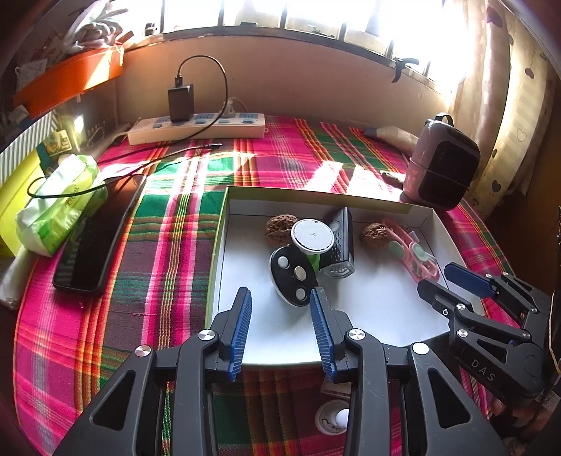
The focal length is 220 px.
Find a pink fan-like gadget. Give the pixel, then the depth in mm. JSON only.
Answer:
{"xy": [414, 252], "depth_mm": 185}

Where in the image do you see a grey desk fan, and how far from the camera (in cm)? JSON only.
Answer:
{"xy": [442, 165], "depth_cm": 22.3}

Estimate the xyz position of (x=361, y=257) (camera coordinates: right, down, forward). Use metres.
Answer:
(0.078, 0.019, 0.198)

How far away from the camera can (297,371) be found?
0.127m

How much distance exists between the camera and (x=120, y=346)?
11.4 cm

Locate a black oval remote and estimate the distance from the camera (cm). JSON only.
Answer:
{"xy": [293, 275], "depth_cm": 15.3}

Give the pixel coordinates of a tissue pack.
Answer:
(60, 203)

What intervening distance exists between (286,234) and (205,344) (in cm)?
11.6

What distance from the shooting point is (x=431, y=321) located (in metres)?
0.158

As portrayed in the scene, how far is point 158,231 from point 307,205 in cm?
14.7

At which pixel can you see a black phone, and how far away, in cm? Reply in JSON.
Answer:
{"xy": [100, 235], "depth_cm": 16.6}

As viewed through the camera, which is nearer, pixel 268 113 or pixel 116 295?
pixel 116 295

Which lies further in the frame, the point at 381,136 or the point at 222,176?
the point at 381,136

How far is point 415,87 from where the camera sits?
401 millimetres

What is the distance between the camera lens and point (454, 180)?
233mm

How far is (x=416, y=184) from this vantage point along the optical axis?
25.9cm

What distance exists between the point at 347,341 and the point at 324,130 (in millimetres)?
448

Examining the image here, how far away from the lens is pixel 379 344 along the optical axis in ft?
0.227

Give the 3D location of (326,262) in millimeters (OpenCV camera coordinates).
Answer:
(37, 19, 168)

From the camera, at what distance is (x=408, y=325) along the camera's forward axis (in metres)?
0.155

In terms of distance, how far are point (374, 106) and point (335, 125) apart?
5.58 inches

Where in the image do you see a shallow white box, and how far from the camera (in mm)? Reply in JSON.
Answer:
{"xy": [379, 317], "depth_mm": 159}

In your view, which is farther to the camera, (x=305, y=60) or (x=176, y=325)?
(x=305, y=60)
